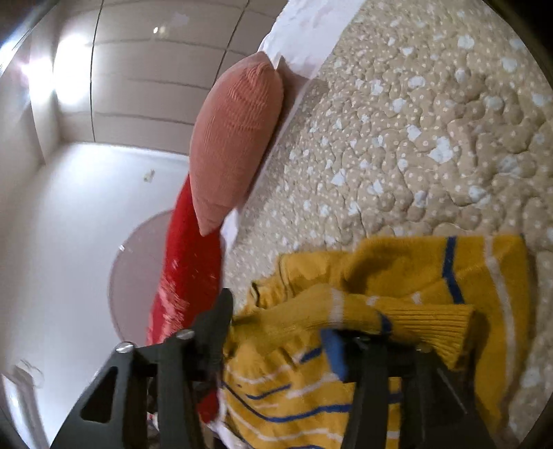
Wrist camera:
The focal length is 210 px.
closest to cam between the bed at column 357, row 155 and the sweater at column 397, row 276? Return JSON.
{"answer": "sweater"}
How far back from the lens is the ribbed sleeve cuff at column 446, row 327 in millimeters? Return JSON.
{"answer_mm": 59}
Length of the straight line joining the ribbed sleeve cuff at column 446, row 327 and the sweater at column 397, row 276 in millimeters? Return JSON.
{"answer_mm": 50}
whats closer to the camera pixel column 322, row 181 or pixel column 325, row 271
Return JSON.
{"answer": "pixel column 325, row 271"}
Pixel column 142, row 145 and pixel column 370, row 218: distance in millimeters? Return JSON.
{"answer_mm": 2505}
